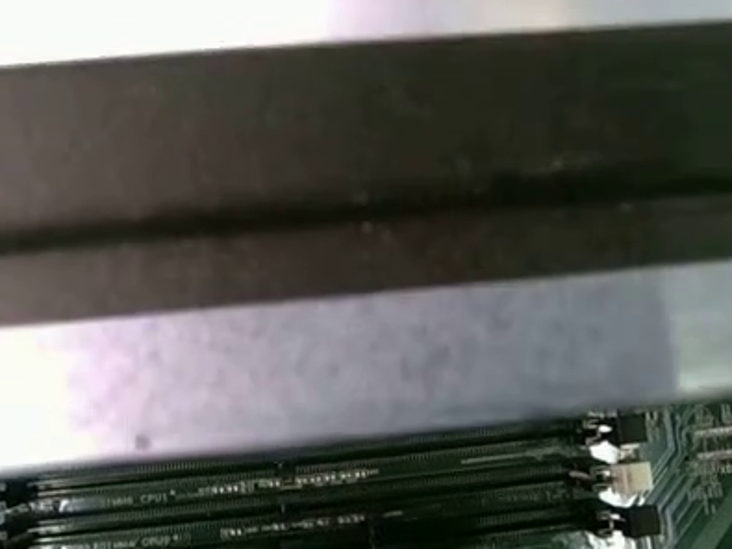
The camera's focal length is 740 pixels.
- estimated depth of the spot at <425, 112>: 0.03 m.
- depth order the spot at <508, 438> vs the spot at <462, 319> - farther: The spot at <508, 438>.
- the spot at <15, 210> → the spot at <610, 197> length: 0.03 m.
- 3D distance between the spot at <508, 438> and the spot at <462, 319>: 0.15 m.
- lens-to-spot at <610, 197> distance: 0.04 m.
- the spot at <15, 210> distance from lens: 0.03 m.
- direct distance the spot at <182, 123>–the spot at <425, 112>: 0.01 m.
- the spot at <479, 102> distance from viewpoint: 0.04 m.
